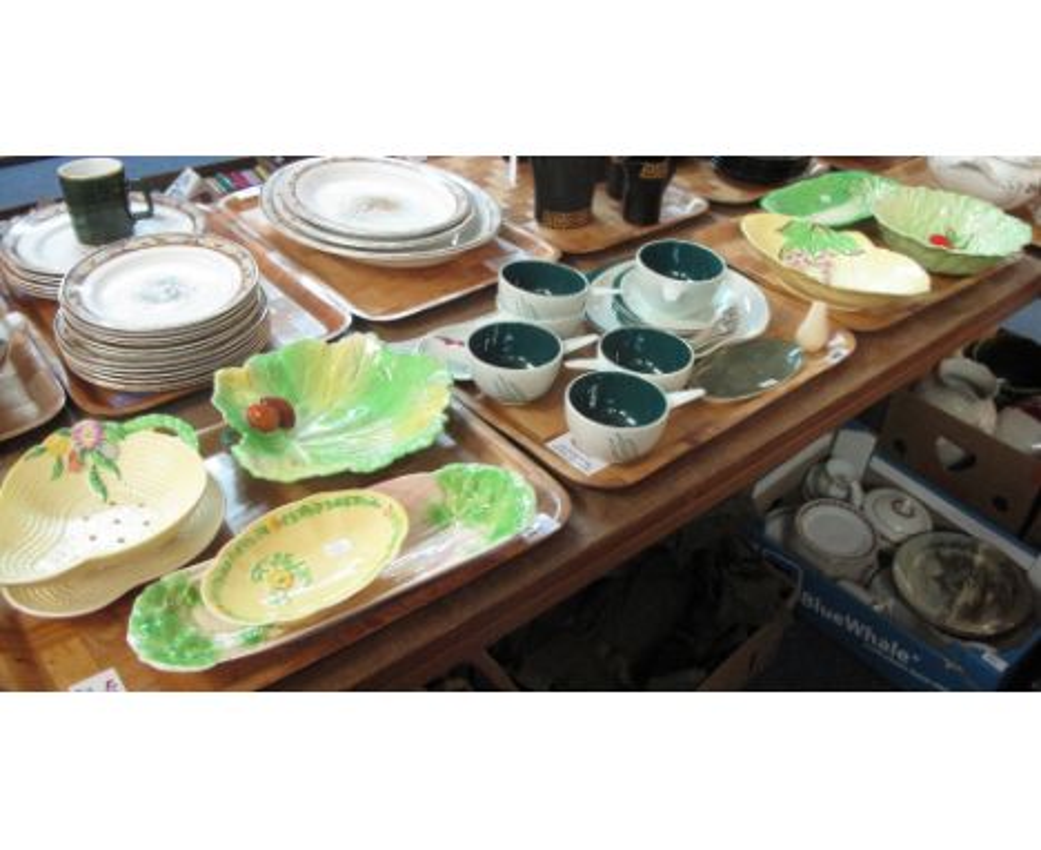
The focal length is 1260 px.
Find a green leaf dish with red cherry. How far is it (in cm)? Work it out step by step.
Location: (332, 408)
Edge pixels: (225, 417), (448, 397)
Size in the image = sqrt((448 - 225)**2 + (417 - 397)**2) = 224 px
Actual size ~ 20.0 cm
Depth = focal length * actual size / size in the image = 1260 * 20.0 / 224 = 112.5 cm
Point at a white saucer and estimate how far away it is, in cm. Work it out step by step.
Location: (728, 297)
Edge pixels: (588, 301), (768, 310)
Size in the image = sqrt((768 - 588)**2 + (310 - 301)**2) = 180 px
Actual size ~ 18.8 cm
Depth = focal length * actual size / size in the image = 1260 * 18.8 / 180 = 131.6 cm
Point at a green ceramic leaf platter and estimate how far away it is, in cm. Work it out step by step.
Location: (430, 548)
Edge pixels: (136, 650), (532, 490)
Size in the image = sqrt((532 - 136)**2 + (650 - 490)**2) = 427 px
Actual size ~ 34.4 cm
Depth = focal length * actual size / size in the image = 1260 * 34.4 / 427 = 101.5 cm
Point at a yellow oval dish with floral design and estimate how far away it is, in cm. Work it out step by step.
Location: (305, 557)
Edge pixels: (203, 601), (405, 512)
Size in the image = sqrt((405 - 203)**2 + (601 - 512)**2) = 221 px
Actual size ~ 17.6 cm
Depth = focal length * actual size / size in the image = 1260 * 17.6 / 221 = 100.3 cm
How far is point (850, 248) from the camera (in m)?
1.399
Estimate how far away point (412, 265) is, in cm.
133.7
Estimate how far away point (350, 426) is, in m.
1.121
